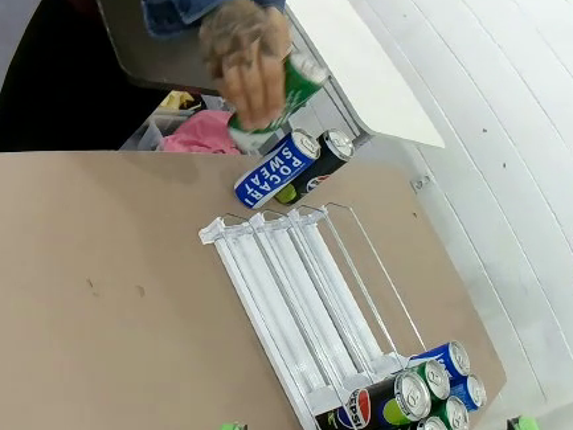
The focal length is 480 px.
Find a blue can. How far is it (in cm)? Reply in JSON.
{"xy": [290, 158], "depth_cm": 61.2}
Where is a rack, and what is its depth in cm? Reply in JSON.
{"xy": [326, 355], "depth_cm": 64.4}
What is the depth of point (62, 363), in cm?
40.3
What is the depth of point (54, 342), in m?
0.406
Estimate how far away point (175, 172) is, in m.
0.611
